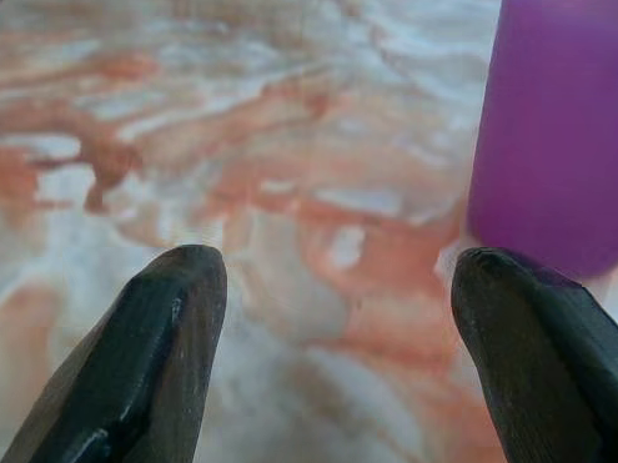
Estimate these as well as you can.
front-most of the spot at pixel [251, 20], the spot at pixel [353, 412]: spot at pixel [353, 412]
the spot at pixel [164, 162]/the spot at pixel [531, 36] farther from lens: spot at pixel [164, 162]
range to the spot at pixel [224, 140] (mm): 240
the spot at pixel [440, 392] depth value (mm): 135
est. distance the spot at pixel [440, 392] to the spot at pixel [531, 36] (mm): 97
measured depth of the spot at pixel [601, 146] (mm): 133
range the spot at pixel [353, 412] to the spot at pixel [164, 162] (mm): 140
